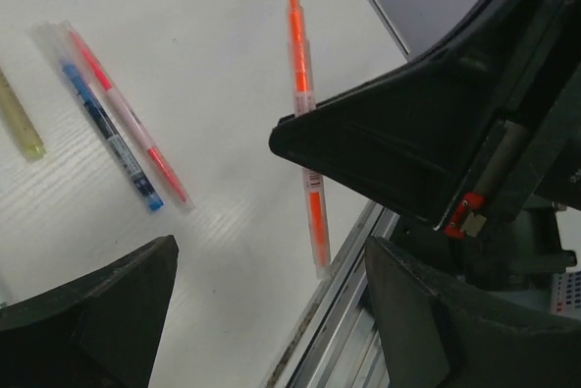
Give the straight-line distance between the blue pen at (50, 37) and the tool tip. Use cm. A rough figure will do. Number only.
22
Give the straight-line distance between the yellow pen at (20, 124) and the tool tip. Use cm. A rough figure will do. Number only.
18
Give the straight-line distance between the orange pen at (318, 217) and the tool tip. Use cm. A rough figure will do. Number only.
5
